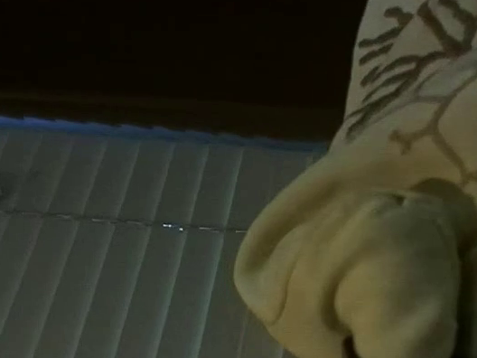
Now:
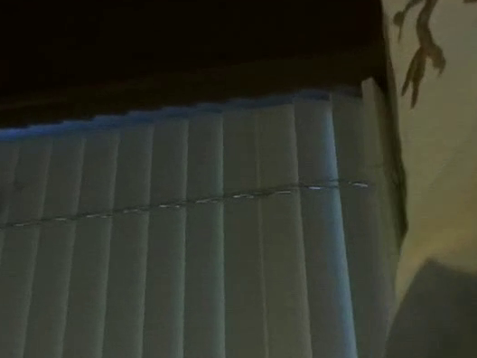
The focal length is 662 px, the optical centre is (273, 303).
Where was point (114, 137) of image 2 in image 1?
[134, 148]
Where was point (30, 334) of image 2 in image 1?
[9, 323]
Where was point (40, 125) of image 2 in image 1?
[66, 121]
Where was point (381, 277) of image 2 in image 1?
hidden
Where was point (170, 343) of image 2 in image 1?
out of view
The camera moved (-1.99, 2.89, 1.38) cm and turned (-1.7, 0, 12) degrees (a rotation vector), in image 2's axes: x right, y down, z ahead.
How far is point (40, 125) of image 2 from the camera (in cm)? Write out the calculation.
Match in image 1: (66, 121)
Lens distortion: small
With the camera's turn undone = (66, 121) rotated by (1.7, 0, -12) degrees = (29, 147)
Parallax in y = 147 - 125 = 22 px
Pixels from centre = 147 - 303 = -156 px
Depth = (focal length × move down - pixels from centre × move ahead) / parallax = (662 × 2.89 - (-156) × 1.38) / 22 = (1913.18 - (-215.28)) / 22 = 2128.46 / 22 = 96.7 cm
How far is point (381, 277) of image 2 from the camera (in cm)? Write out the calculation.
Match in image 1: hidden, so can't triangulate
Depth by eye ≈ 78.4 cm
